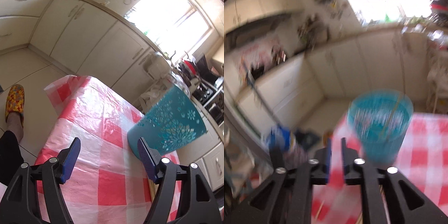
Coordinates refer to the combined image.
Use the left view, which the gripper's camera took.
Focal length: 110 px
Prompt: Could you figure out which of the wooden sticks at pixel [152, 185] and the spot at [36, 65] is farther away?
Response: the spot at [36, 65]

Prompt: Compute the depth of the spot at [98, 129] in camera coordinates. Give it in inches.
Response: 7.5 in

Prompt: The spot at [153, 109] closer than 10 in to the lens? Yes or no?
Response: yes

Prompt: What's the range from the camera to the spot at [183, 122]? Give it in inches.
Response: 6.1 in

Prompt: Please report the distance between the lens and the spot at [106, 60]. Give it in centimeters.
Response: 88.4 cm

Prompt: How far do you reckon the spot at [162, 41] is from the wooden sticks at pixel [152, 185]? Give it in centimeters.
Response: 168.3 cm

